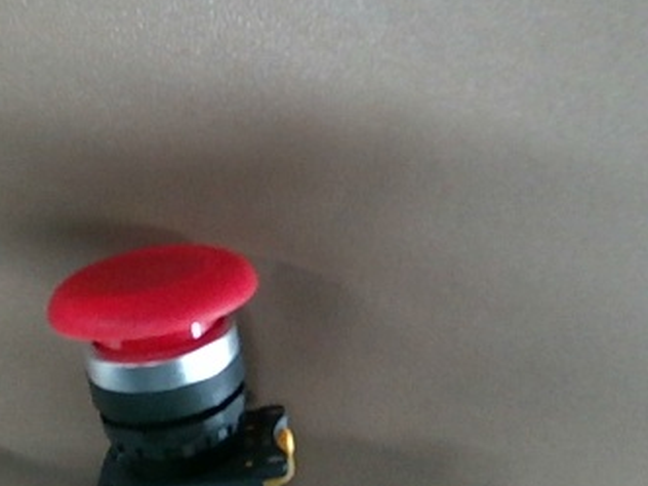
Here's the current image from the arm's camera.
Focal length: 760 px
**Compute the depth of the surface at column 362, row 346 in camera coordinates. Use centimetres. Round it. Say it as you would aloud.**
Sixteen centimetres

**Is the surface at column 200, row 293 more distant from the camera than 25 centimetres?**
No

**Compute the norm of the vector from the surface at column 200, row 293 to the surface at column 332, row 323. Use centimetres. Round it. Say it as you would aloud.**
Four centimetres

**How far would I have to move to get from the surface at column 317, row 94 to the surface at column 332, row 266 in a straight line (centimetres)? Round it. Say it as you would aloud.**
Three centimetres

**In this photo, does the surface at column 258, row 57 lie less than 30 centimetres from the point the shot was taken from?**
Yes

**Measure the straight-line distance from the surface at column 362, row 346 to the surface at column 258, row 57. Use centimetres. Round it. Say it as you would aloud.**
Six centimetres

